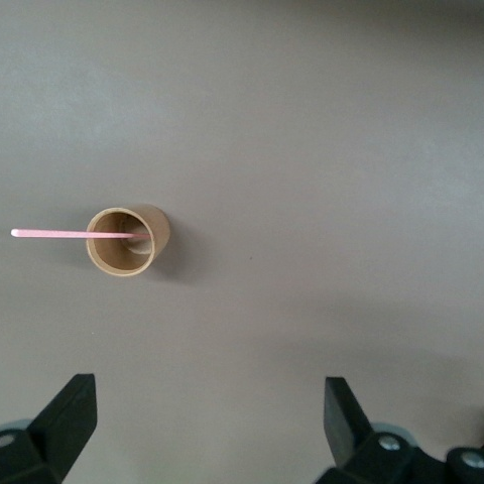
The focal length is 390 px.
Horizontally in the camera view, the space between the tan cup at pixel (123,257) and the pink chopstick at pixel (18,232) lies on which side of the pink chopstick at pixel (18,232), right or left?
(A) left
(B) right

(B)

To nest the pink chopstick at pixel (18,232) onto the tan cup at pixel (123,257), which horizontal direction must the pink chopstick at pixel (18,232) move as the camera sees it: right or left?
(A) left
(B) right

(B)

